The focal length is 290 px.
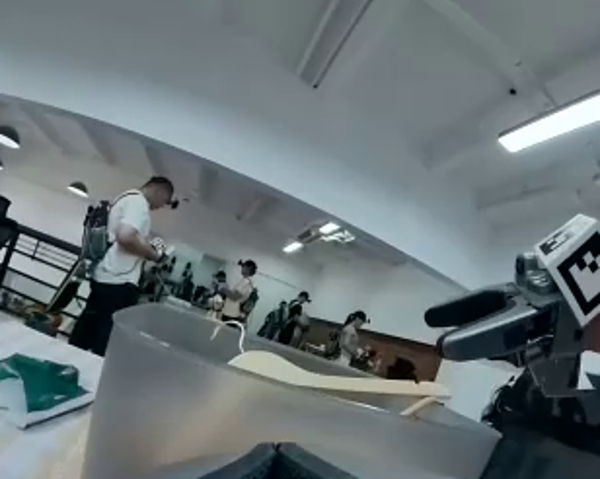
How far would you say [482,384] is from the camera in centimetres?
293.1

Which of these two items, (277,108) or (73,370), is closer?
(73,370)

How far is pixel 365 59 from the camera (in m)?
2.915

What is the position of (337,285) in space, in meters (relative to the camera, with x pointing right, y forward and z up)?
(0.806, 6.140, -0.946)

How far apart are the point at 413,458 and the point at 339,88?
374.9 cm

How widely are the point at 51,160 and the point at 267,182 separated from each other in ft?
16.988

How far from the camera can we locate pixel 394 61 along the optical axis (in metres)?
2.820

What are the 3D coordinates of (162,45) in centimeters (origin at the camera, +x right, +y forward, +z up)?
(-145.4, 294.0, 224.4)

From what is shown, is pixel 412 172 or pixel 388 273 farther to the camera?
pixel 388 273

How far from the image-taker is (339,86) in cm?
335.0

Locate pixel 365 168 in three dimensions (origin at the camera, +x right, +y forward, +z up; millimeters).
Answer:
(749, 3443, 828)

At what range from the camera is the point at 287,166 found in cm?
316.6

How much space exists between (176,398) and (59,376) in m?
0.455

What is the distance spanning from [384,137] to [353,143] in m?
0.449

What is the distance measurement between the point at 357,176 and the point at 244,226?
3106 mm

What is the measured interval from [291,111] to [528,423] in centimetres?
333.3

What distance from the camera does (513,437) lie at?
0.752 m

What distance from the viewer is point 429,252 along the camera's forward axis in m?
3.526

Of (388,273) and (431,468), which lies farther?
(388,273)

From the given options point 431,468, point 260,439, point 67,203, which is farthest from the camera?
point 67,203

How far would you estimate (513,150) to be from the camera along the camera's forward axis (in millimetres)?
2355

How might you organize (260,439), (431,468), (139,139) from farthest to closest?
(139,139) > (431,468) > (260,439)

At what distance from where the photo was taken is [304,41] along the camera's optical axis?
117.60 inches
